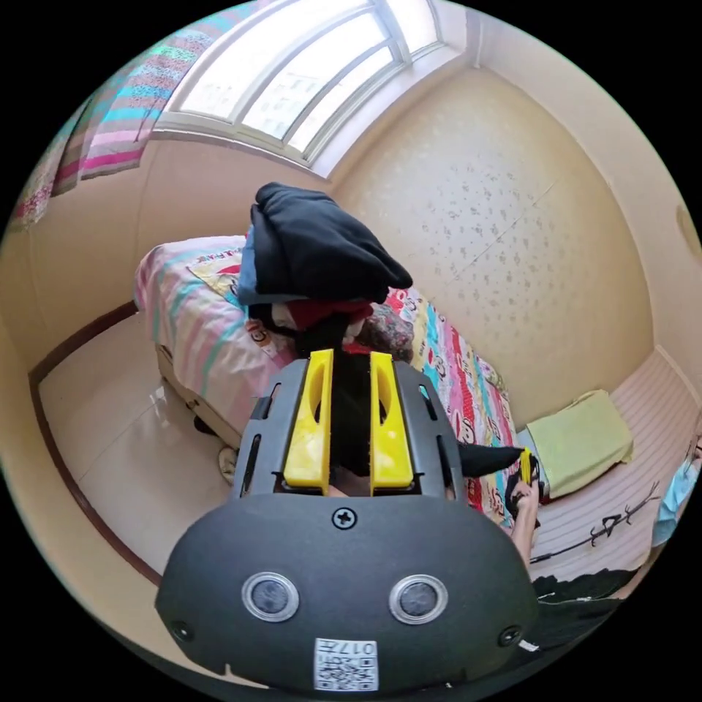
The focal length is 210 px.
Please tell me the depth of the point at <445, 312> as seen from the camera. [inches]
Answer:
72.8 inches
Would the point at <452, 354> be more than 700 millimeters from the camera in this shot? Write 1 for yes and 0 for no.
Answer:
1
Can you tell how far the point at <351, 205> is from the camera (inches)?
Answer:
63.2 inches
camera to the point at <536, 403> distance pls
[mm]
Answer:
1905 millimeters
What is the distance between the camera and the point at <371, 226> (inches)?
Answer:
64.8 inches
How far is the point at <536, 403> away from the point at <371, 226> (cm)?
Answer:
273.8 centimeters
